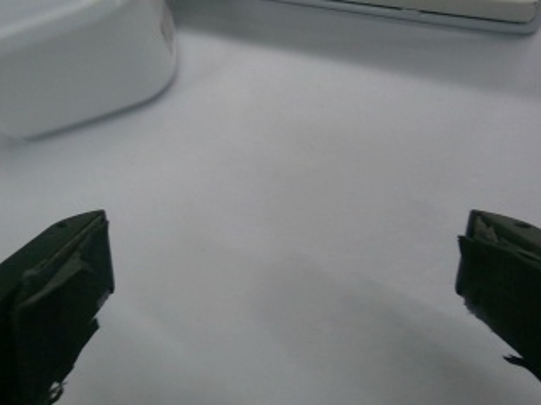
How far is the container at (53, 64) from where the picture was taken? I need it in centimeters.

The camera is 17.5 centimeters from the container at (53, 64).

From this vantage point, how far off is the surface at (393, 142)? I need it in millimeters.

The depth is 165 millimeters.

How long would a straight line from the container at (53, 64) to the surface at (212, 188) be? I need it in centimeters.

About 10.2 centimeters.

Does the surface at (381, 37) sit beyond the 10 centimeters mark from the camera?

Yep.

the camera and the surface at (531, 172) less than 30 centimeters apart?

Yep.

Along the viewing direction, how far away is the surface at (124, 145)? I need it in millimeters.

Around 194 millimeters.

